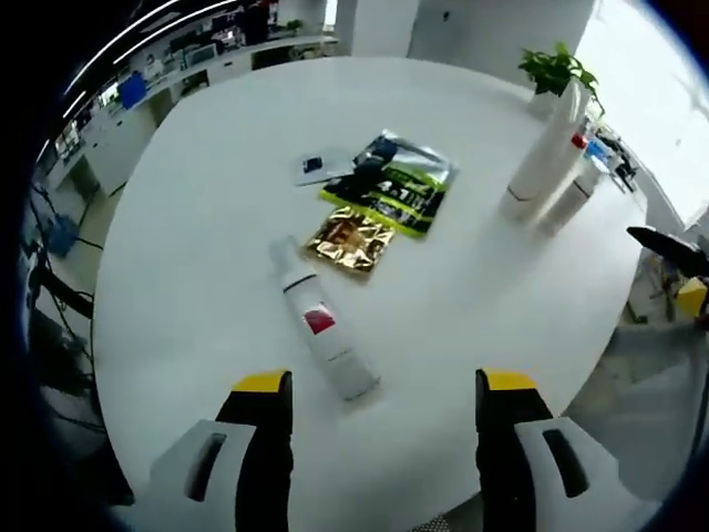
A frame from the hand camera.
Find how much deeper the point at (x=218, y=270) is than the point at (x=473, y=413) in this image. Answer: Roughly 3.1 centimeters.
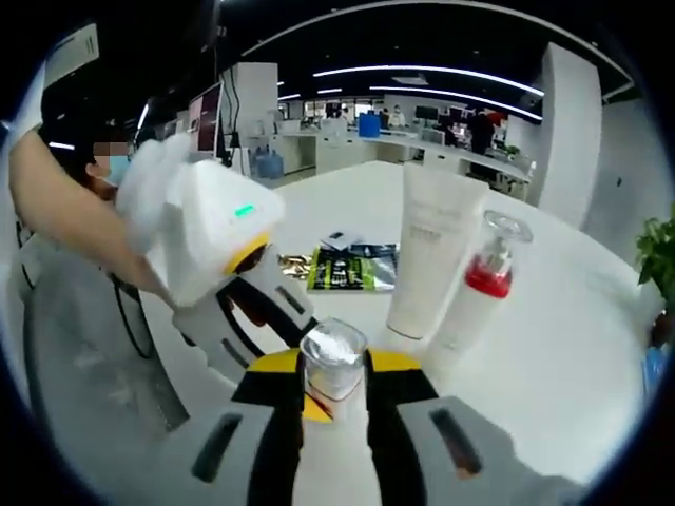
Find how much deeper the point at (x=457, y=115) is than the point at (x=335, y=168) in this image. Answer: Roughly 68.1 centimeters.
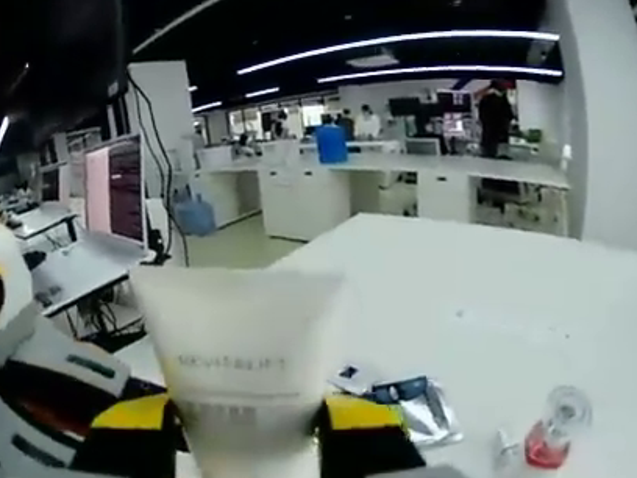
Find how much deeper the point at (x=258, y=110) is than the point at (x=180, y=144) in this image. Answer: Roughly 150.7 centimeters.
